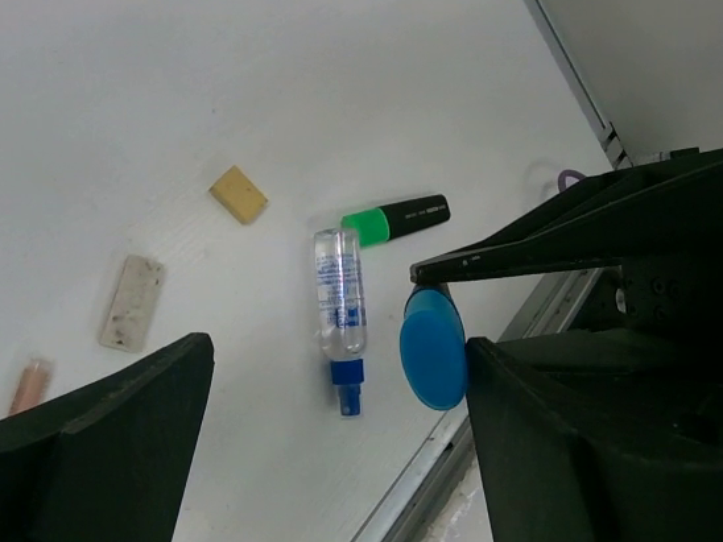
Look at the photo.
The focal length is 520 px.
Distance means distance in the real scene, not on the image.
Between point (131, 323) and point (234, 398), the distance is 7.9 centimetres.
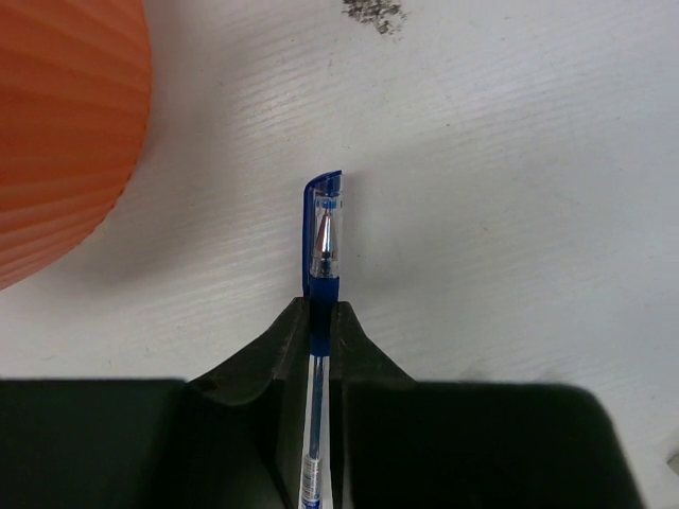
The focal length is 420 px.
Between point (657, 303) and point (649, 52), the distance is 9.6 centimetres.
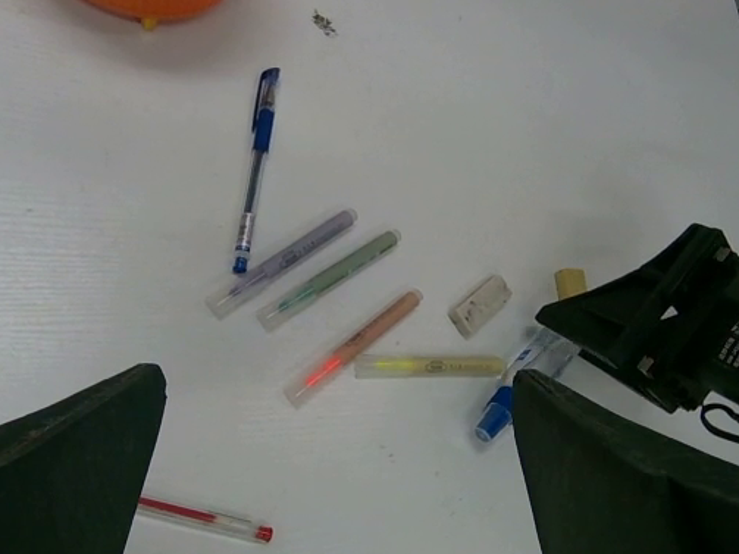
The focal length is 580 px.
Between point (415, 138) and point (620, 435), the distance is 37.2 centimetres.
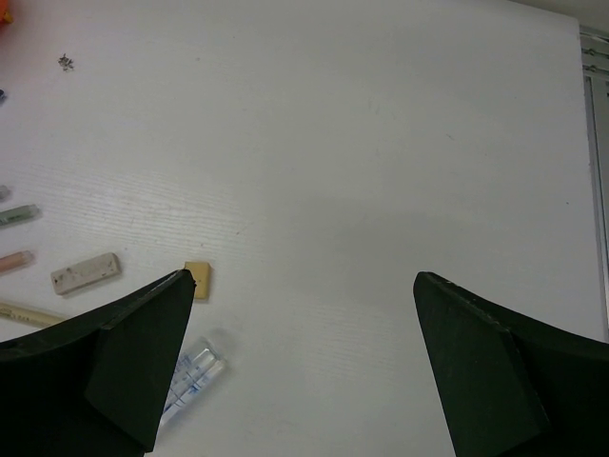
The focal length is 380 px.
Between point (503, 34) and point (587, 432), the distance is 56.2 centimetres.
